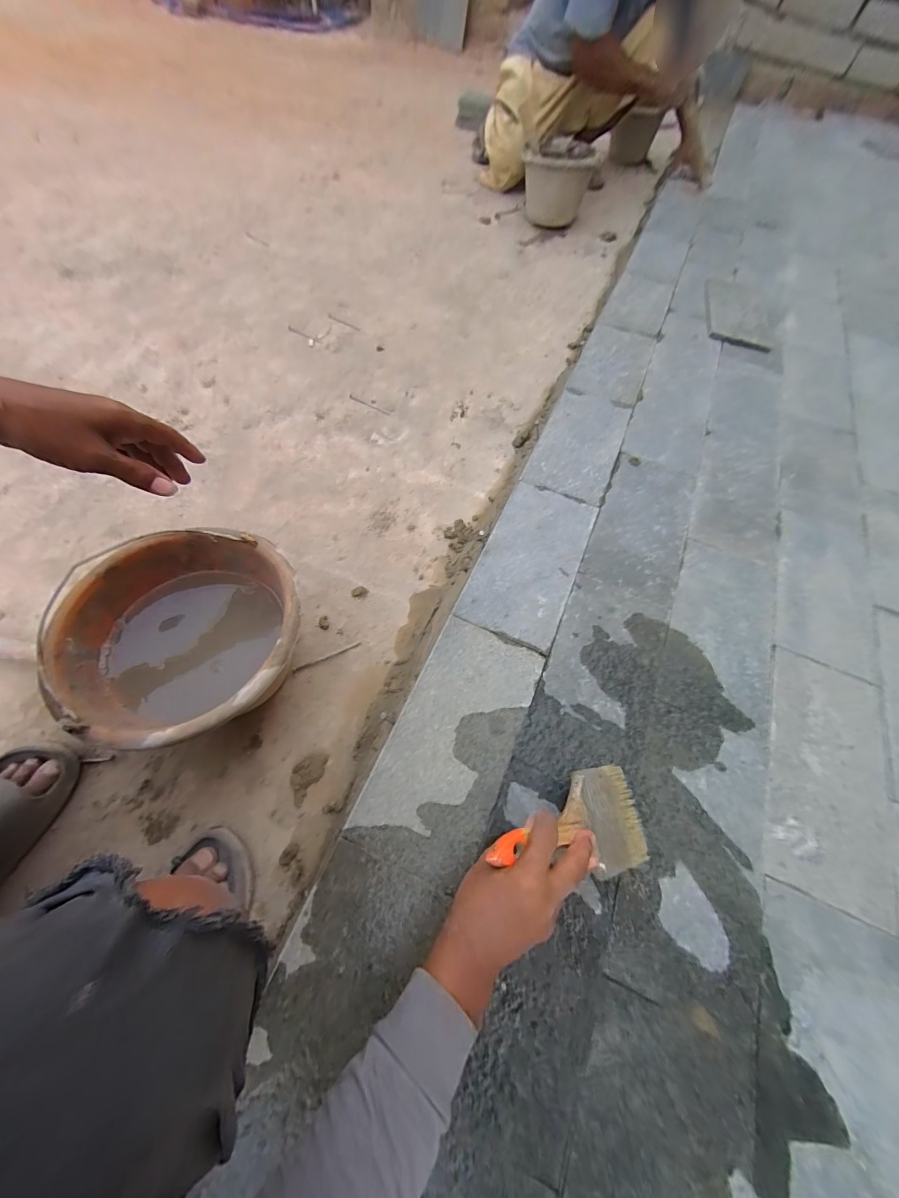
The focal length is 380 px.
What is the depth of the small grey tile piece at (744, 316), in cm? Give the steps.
Endpoints: (739, 284), (739, 347)
Real size ≈ 16.4 cm
Size in pixels = 347 - 284 = 63 px
Distance = focal length × real size / size in pixels = 380 × 16.4 / 63 = 98.9 cm
